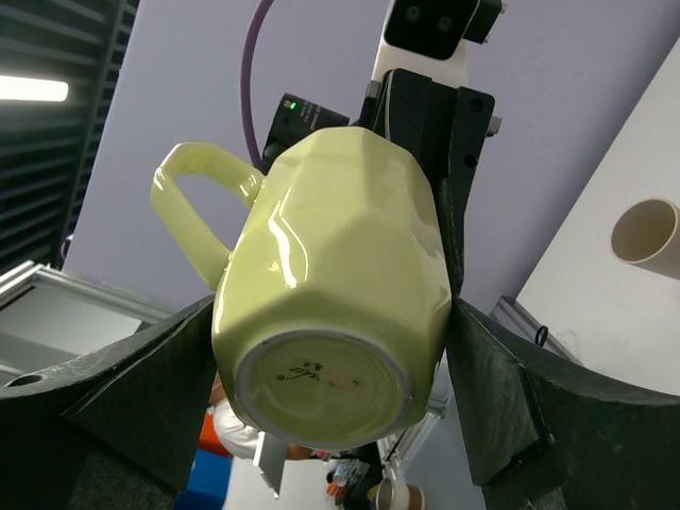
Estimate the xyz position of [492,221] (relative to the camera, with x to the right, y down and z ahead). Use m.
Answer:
(0.301, -0.066, 0.871)

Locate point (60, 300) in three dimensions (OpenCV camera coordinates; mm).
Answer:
(-2460, 403, 3531)

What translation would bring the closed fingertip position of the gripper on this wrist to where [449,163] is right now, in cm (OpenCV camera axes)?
(5.5, -6.3, 5.6)

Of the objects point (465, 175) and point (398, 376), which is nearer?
point (398, 376)

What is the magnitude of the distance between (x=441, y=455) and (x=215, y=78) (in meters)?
0.905

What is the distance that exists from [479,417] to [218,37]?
0.795 metres

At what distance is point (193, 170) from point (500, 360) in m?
0.143

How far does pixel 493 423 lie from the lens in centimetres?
9.8

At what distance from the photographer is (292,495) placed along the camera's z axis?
2.704 m

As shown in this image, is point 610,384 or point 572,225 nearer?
point 610,384

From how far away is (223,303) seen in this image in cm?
11.8

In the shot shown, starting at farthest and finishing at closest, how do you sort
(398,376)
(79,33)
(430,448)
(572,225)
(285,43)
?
(79,33), (430,448), (572,225), (285,43), (398,376)

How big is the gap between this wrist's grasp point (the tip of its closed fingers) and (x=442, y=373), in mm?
913

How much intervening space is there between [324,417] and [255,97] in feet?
2.423

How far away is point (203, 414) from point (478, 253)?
0.832 metres

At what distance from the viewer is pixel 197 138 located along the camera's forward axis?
0.774m

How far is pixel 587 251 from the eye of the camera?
0.753 meters

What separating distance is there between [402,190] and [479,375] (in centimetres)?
6.9

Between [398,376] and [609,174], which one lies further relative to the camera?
[609,174]

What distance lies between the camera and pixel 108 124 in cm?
76.0

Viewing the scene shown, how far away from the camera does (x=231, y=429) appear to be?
149.1cm

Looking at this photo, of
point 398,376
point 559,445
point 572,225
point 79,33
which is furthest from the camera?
point 79,33

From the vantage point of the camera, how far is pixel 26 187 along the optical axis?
3.153 metres

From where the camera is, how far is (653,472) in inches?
2.00

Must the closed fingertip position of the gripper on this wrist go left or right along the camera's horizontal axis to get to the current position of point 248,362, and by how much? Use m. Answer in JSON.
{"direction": "left", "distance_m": 0.021}

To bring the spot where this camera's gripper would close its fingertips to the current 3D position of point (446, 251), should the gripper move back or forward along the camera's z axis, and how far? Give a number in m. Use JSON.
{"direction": "forward", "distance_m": 0.033}

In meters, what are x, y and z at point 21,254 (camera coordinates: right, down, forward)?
(-2.696, 0.013, 3.412)
